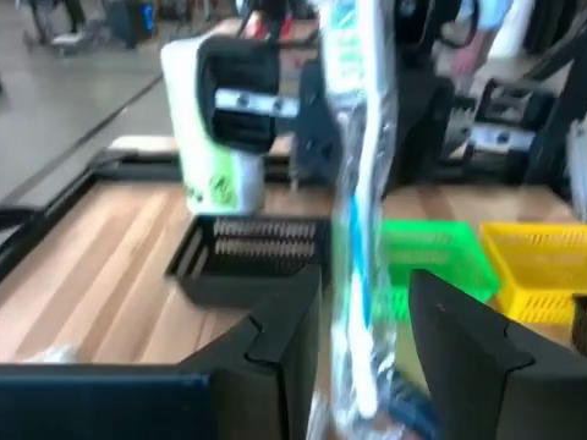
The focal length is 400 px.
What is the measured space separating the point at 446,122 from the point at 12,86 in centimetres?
526.0

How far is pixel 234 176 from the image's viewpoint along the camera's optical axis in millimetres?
530

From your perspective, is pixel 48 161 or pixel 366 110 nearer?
pixel 366 110

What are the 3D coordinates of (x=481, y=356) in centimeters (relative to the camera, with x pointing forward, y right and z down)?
(6.3, 3.1, 2.3)

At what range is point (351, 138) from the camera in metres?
0.145

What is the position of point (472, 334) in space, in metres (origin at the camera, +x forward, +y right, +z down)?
(0.066, 0.031, 0.020)

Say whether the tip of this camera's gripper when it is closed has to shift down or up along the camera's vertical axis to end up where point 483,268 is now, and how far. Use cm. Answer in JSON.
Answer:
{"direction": "down", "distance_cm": 2.8}

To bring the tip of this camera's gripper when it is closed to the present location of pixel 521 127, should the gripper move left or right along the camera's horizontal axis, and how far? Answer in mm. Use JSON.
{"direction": "right", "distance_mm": 104}

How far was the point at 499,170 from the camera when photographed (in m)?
0.643

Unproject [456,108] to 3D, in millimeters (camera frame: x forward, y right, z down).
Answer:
(204, 87, -60)

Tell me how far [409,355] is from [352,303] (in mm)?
250

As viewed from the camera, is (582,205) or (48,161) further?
(48,161)

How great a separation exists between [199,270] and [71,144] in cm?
314.0

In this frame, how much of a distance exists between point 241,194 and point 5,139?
11.384 ft

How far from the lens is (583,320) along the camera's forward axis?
32.8cm

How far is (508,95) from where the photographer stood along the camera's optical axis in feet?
0.666

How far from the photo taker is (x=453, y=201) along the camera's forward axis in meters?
0.599

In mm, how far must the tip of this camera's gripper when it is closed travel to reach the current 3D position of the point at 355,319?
41

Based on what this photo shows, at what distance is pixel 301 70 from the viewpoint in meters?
0.196

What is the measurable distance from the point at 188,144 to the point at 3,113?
408.2 cm

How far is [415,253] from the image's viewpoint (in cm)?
45.7

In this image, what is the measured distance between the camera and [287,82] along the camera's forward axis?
21.7cm

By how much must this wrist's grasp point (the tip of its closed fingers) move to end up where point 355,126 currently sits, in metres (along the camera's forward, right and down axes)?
(0.036, 0.003, -0.054)

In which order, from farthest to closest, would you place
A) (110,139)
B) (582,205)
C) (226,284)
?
(110,139)
(582,205)
(226,284)

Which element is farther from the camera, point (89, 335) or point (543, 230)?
point (543, 230)

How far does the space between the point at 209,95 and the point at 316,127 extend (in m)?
0.064

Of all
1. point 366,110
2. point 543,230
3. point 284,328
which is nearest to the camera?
point 284,328
